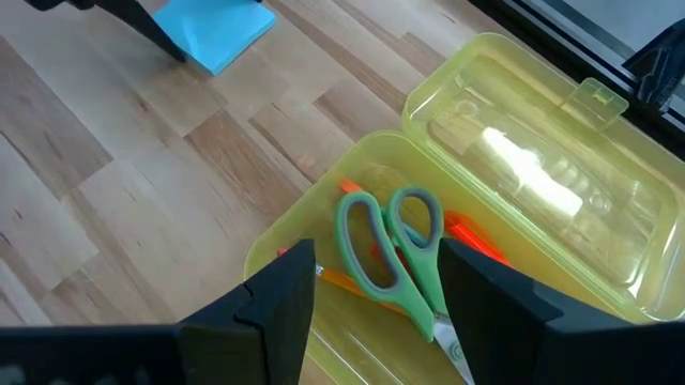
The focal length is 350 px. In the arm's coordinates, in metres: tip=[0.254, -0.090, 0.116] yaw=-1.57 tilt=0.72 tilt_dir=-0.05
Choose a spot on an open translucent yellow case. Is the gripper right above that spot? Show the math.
Open translucent yellow case: pixel (535, 160)
Where the gripper would land: (360, 285)
Error right in the picture ≈ 0.142 m
Error up in the picture ≈ 0.099 m
Picture right, in the arm's axes = (cos(yaw), sin(yaw)) = (cos(-1.57), sin(-1.57)) = (0.001, -1.000)
Picture up, in the arm's axes = (-sin(yaw), cos(yaw)) = (1.000, 0.001)
Move = error right × picture right + error up × picture up = 0.142 × (0.001, -1.000) + 0.099 × (1.000, 0.001) = (0.099, -0.142) m
New position = tip + move = (0.254, -0.090) + (0.099, -0.142) = (0.353, -0.232) m
Distance to move = √(0.099² + (-0.142)²) = 0.173 m
Lined up (within 0.02 m)? 0.173 ≥ 0.02, so no
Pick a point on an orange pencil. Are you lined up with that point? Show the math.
Orange pencil: pixel (343, 280)
Where the gripper would land: (360, 285)
Error right in the picture ≈ -0.011 m
Error up in the picture ≈ 0.005 m
Picture right, in the arm's axes = (cos(yaw), sin(yaw)) = (cos(-1.57), sin(-1.57)) = (0.001, -1.000)
Picture up, in the arm's axes = (-sin(yaw), cos(yaw)) = (1.000, 0.001)
Move = error right × picture right + error up × picture up = -0.011 × (0.001, -1.000) + 0.005 × (1.000, 0.001) = (0.005, 0.011) m
New position = tip + move = (0.254, -0.090) + (0.005, 0.011) = (0.259, -0.079) m
Distance to move = √(0.005² + 0.011²) = 0.012 m
Lined up (within 0.02 m)? 0.012 < 0.02, so yes
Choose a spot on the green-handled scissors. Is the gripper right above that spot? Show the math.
Green-handled scissors: pixel (391, 251)
Where the gripper would land: (360, 285)
Error right in the picture ≈ 0.018 m
Error up in the picture ≈ 0.019 m
Picture right, in the arm's axes = (cos(yaw), sin(yaw)) = (cos(-1.57), sin(-1.57)) = (0.001, -1.000)
Picture up, in the arm's axes = (-sin(yaw), cos(yaw)) = (1.000, 0.001)
Move = error right × picture right + error up × picture up = 0.018 × (0.001, -1.000) + 0.019 × (1.000, 0.001) = (0.019, -0.018) m
New position = tip + move = (0.254, -0.090) + (0.019, -0.018) = (0.273, -0.108) m
Distance to move = √(0.019² + (-0.018)²) = 0.026 m
Lined up (within 0.02 m)? 0.026 ≥ 0.02, so no
